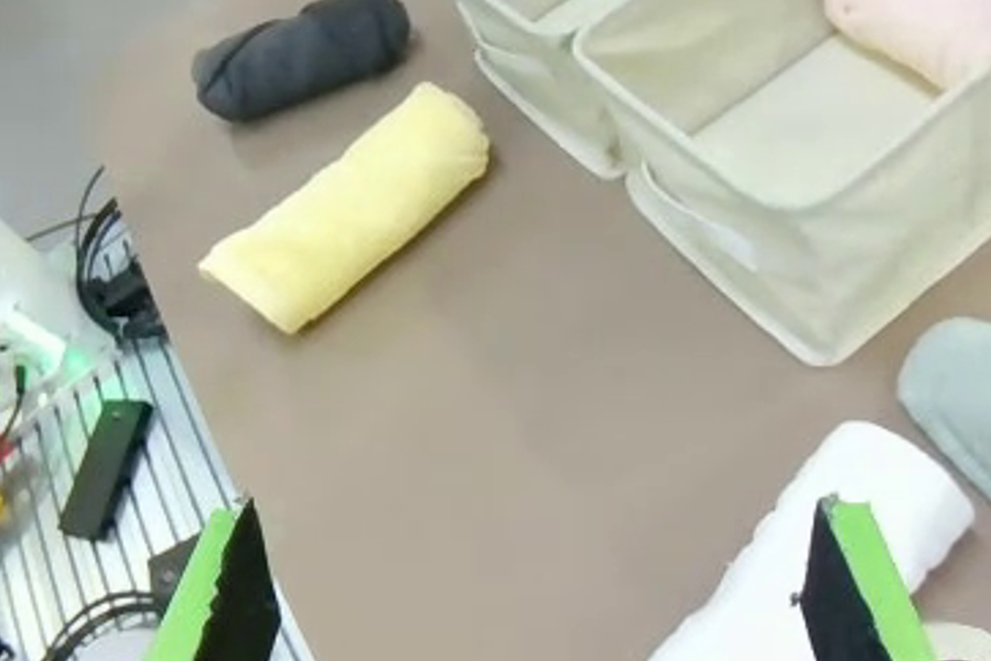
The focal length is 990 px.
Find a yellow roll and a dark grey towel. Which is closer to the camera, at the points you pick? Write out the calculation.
Yellow roll: pixel (301, 260), depth ~ 69.9 cm
Dark grey towel: pixel (348, 36), depth ~ 85.8 cm
Comparison: 69.9 < 85.8
Answer: yellow roll
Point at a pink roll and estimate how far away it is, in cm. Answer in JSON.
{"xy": [902, 4], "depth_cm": 62.4}
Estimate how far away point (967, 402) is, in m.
0.473
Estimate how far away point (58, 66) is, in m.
3.093
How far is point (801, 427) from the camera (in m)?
0.556
